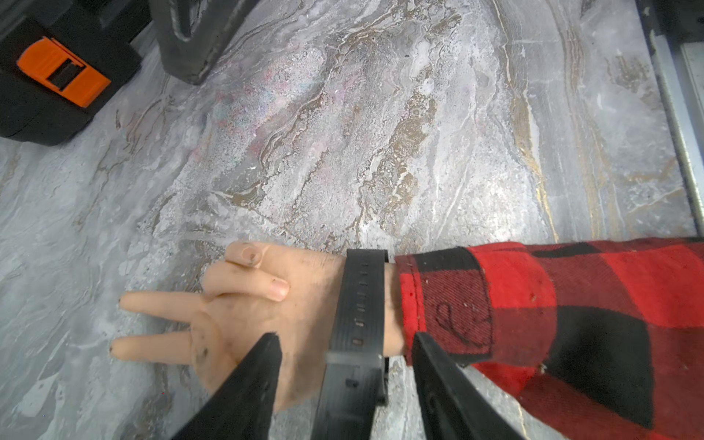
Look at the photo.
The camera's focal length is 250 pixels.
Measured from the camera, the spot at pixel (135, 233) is 0.218 m away.
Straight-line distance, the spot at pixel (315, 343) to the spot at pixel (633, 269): 0.159 m.
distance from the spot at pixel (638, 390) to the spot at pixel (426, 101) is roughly 0.200 m
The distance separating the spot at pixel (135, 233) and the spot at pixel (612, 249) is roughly 0.336 m.
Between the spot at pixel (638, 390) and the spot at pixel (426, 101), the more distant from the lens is the spot at pixel (426, 101).
